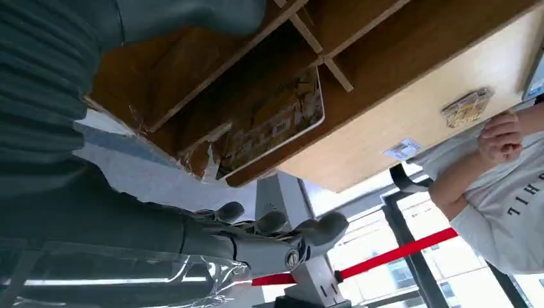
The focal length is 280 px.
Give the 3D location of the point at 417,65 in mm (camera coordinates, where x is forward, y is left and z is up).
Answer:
(131, -69, 43)

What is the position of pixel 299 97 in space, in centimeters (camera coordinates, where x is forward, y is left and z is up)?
(11.9, -1.1, 2.5)

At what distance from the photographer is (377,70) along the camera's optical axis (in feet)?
0.47

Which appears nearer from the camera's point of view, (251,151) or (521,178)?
(251,151)

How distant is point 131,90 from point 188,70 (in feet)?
0.13

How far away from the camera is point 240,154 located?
0.12 metres

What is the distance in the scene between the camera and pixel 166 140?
0.17 meters

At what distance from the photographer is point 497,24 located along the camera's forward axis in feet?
0.38

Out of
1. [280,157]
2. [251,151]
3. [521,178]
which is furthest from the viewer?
[521,178]

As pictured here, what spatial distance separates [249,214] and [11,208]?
9.506 ft

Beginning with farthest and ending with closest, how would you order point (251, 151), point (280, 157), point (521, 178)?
1. point (521, 178)
2. point (280, 157)
3. point (251, 151)

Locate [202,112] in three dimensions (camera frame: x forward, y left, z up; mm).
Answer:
(168, 43, 26)

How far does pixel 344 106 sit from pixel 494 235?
951 mm

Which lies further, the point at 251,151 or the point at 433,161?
the point at 433,161

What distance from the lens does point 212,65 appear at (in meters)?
0.14

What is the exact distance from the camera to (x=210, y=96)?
169mm

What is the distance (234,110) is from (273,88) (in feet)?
0.09

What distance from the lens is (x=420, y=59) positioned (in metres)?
0.13

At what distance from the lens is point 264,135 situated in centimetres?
11.7

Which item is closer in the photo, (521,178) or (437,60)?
(437,60)

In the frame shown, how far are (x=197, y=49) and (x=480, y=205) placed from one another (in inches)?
38.86

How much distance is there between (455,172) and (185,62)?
35.10 inches

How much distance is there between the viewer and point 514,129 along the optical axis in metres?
0.60
